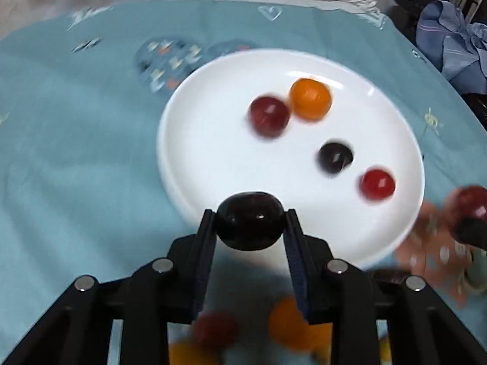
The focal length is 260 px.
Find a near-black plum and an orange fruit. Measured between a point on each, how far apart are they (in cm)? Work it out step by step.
Near-black plum: pixel (335, 156), depth ≈ 22.7 cm
Orange fruit: pixel (309, 98), depth ≈ 25.6 cm
Difference across the image ≈ 6.0 cm
Depth difference = 25.6 - 22.7 = 2.9 cm
Distance = √(difference across the image² + depth difference²) = √(6.0² + 2.9²) = 6.7 cm
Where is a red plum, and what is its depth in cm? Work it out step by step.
Location: (269, 117)
Edge pixels: (249, 107), (286, 126)
Apparent size = √((286 - 249)² + (126 - 107)²) = 42 px
Physical size ≈ 3.8 cm
Distance = focal length × physical size / apparent size = 260 × 3.8 / 42 = 23.5 cm
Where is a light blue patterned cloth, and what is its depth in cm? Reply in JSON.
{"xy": [47, 142], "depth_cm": 22.2}
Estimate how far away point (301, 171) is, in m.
0.24
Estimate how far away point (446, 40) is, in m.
0.73
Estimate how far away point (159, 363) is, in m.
0.04
